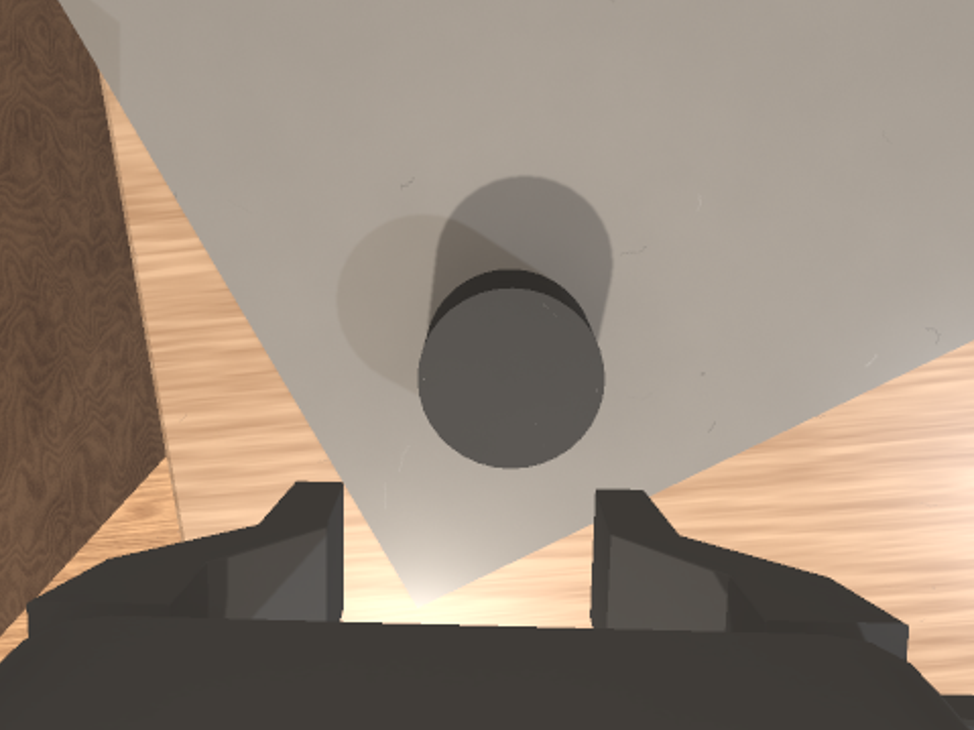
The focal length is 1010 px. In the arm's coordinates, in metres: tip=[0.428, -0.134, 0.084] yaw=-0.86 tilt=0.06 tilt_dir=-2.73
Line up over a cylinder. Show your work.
Cylinder: at (511, 371)
Spot straight below the gripper: (479, 370)
Error right in the image ~ 0.008 m
Error up in the image ~ 0.001 m
Image right, in the arm's axes = (cos(yaw), sin(yaw)) = (cos(-0.86), sin(-0.86)) = (0.652, -0.758)
Image up, in the arm's axes = (-sin(yaw), cos(yaw)) = (0.758, 0.652)
Move = error right * image right + error up * image up = 0.008 * (0.652, -0.758) + 0.001 * (0.758, 0.652) = (0.006, -0.005) m
New position = tip + move = (0.428, -0.134) + (0.006, -0.005) = (0.434, -0.139) m
Length of the move = sqrt(0.006**2 + (-0.005)**2) = 0.008 m
Lined up already (within 0.02 m)? 0.008 < 0.02, so yes
